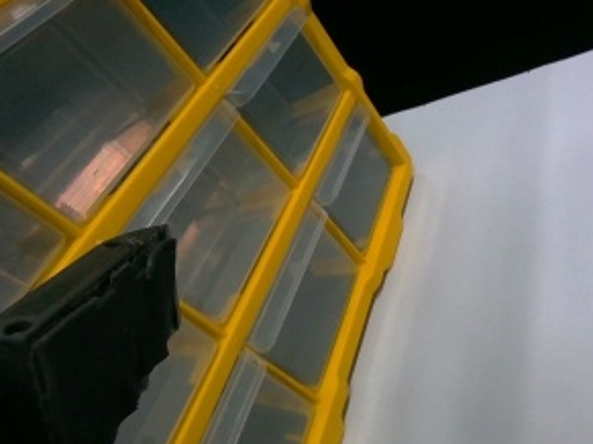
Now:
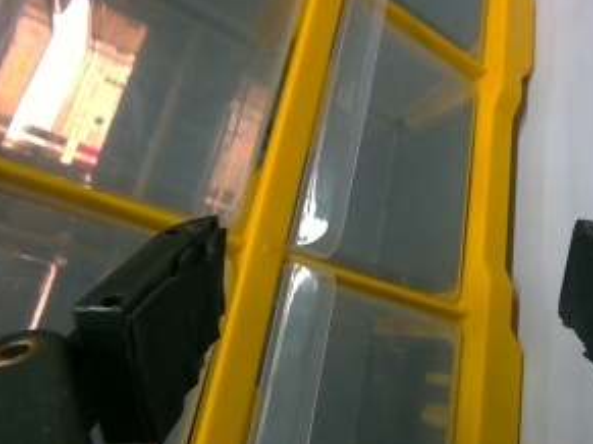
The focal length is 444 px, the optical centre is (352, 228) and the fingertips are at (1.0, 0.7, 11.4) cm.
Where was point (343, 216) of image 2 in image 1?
[278, 329]
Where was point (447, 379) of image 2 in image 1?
[298, 438]
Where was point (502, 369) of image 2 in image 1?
[330, 438]
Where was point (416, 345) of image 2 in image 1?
[289, 413]
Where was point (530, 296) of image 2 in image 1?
[357, 399]
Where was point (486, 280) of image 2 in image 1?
[335, 383]
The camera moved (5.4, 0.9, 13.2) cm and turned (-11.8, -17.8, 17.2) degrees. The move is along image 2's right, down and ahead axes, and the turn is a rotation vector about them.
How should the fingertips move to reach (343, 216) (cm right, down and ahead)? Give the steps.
Same point in image 1: (278, 329)
Lens distortion: small
Without the rotation = (278, 329) rotated by (11.8, 17.8, -17.2) degrees = (435, 233)
Parallax in x = 435 − 343 = 92 px
Pixels from centre = 435 − 352 = 83 px
Depth = (focal length × move right − pixels from centre × move ahead) / parallax = (444 × 5.4 − 83 × 13.2) / 92 = (2397.6 − 1095.6) / 92 = 1302 / 92 = 14.2 cm
Right of the camera = (x − centre x) × depth / focal length = (343 − 352) × 14.2 / 444 = -0.3 cm
Down from the camera = (y − centre y) × depth / focal length = (216 − 228) × 14.2 / 444 = -0.4 cm
Offset = (right, down, depth) − fingertips = (-0.3, -0.4, 14.2) − (1.0, 0.7, 11.4) = (-1.3, -1.1, 2.8) cm
Would the fingertips close on that exact spot? no
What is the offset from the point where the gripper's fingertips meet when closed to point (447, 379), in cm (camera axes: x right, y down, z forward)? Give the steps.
Same point in image 1: (298, 438)
Lens distortion: small
Without the rotation = (298, 438) rotated by (11.8, 17.8, -17.2) degrees = (484, 326)
Parallax in y = 326 − 379 = -53 px
Pixels from centre = 326 − 228 = 98 px
Depth = (focal length × move down − pixels from centre × move ahead) / parallax = (444 × 0.9 − 98 × 13.2) / (-53) = (399.6 − 1293.6) / (-53) = -894 / (-53) = 16.9 cm
Right of the camera = (x − centre x) × depth / focal length = (447 − 352) × 16.9 / 444 = 3.6 cm
Down from the camera = (y − centre y) × depth / focal length = (379 − 228) × 16.9 / 444 = 5.7 cm
Offset = (right, down, depth) − fingertips = (3.6, 5.7, 16.9) − (1.0, 0.7, 11.4) = (2.6, 5.0, 5.5) cm
Would the fingertips close on that exact spot? no
